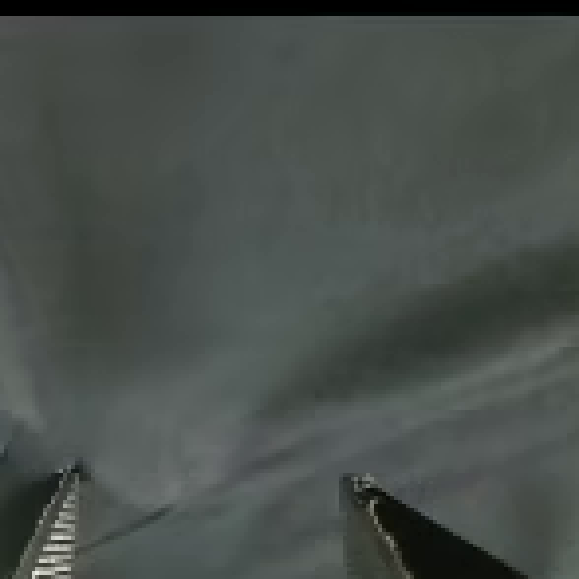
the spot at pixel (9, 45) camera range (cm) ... 15.8
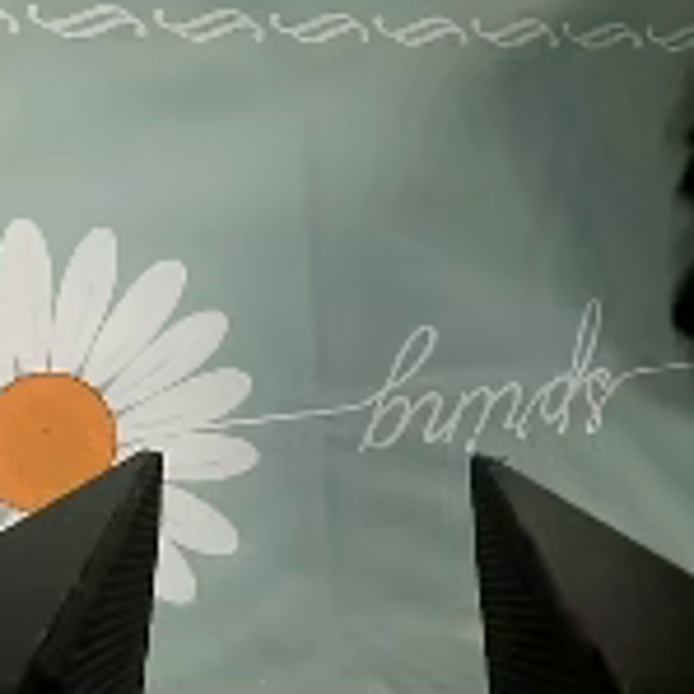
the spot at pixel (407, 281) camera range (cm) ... 34.8
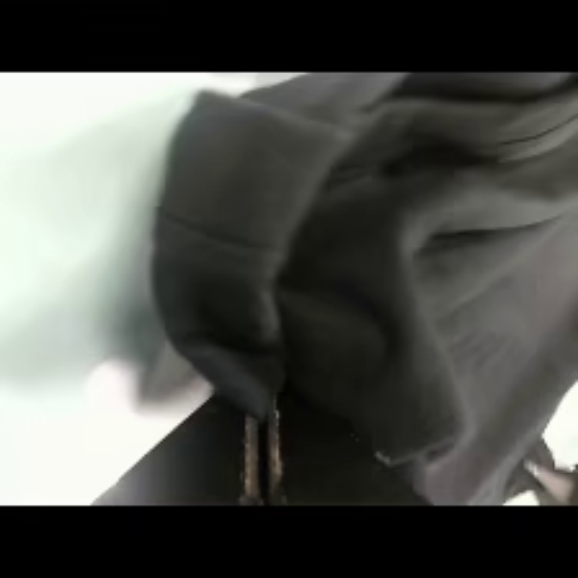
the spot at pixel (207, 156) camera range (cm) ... 14.3
